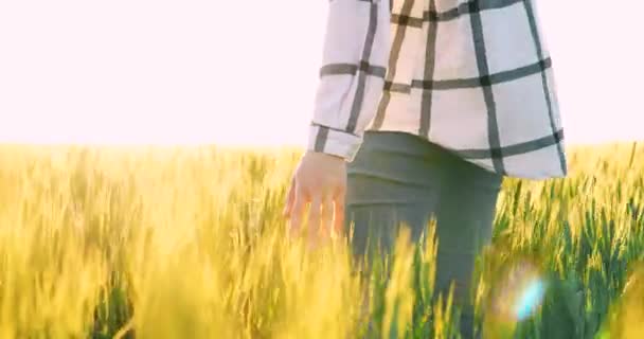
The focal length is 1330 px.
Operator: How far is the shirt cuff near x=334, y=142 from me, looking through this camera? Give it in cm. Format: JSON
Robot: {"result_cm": 244.7}
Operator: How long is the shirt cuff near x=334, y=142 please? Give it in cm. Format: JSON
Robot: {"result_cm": 9.5}
